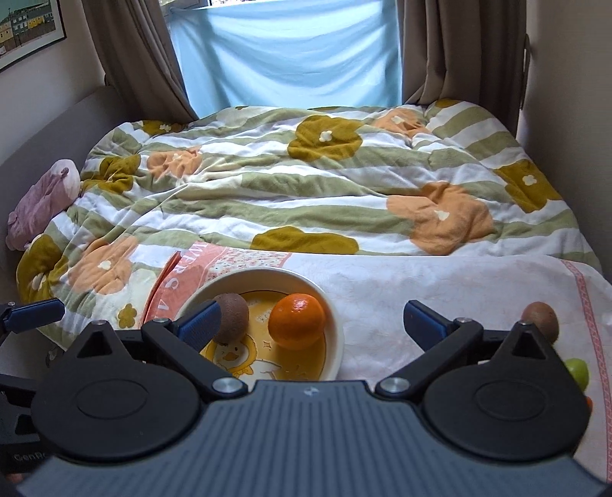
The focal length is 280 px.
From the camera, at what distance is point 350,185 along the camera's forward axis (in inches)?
30.73

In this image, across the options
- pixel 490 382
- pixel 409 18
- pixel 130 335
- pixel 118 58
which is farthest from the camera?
pixel 118 58

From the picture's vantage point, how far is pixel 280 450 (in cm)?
3.9

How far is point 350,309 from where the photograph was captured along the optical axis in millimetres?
331

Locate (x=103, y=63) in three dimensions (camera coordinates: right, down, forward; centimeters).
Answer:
(-114.5, -95.5, 105.1)

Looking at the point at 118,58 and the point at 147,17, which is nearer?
the point at 147,17

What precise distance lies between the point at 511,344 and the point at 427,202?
690 millimetres

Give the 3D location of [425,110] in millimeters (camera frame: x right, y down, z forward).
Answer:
(509, -547, 1095)

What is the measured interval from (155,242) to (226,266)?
0.483 meters

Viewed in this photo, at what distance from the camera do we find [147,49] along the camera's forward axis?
1.029 metres

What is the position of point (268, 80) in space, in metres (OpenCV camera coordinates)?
(-0.214, -0.807, 1.327)

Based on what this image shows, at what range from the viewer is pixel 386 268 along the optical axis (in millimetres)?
370

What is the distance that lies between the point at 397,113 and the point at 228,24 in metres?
0.960

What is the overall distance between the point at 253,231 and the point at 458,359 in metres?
0.686

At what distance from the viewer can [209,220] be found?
0.791m

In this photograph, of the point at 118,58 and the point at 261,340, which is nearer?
the point at 261,340

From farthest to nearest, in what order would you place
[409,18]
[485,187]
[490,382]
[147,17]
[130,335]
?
[147,17]
[409,18]
[485,187]
[130,335]
[490,382]

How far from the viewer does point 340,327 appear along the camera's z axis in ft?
0.921

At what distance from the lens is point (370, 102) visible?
134.7 centimetres

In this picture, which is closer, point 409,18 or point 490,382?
point 490,382

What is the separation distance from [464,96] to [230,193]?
1.018m

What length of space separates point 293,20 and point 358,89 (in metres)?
0.495

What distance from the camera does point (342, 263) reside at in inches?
15.40
